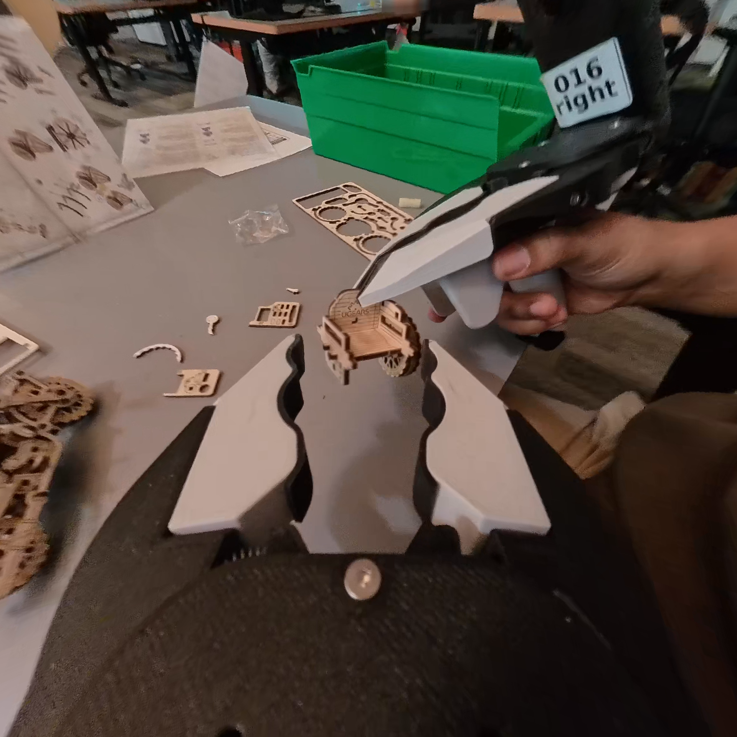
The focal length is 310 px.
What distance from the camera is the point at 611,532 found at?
0.061 m

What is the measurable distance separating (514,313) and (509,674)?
7.28 inches

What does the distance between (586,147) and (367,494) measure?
0.200 meters

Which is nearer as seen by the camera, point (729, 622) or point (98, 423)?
point (729, 622)

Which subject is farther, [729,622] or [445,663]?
[729,622]

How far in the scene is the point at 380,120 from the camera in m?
0.375

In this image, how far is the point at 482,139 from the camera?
1.069 feet

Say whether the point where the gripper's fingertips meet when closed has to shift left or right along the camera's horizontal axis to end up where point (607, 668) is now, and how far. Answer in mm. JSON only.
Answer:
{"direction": "right", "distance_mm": 32}

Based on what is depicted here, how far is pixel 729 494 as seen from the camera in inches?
5.58

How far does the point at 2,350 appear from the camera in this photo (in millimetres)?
232

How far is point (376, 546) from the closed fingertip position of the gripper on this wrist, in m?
0.105

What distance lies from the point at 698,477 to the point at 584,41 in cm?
21.9

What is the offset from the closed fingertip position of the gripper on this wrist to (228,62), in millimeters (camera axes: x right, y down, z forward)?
(-888, -1931, 1814)

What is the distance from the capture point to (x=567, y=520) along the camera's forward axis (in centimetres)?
6.3

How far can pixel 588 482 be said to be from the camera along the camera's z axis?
0.626 feet

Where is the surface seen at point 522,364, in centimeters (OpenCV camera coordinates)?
(57.6, -1.5, 115.8)

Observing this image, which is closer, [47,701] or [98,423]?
[47,701]

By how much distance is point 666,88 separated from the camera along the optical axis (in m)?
0.153

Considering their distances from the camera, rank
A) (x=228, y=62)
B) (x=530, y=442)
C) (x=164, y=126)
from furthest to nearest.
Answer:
1. (x=228, y=62)
2. (x=164, y=126)
3. (x=530, y=442)

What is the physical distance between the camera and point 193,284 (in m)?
0.282

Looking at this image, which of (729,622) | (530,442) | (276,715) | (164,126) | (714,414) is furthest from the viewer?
(164,126)

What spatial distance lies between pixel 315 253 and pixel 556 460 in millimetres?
294

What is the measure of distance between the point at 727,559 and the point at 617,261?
143 mm

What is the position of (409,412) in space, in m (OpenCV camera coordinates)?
(0.027, 0.029, 0.205)

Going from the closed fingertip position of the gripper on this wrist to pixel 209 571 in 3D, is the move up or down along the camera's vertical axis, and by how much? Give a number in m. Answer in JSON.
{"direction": "down", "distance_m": 0.050}

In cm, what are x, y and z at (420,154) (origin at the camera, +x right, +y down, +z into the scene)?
(6.4, -26.1, 37.7)

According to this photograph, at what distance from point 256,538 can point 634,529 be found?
18.5cm
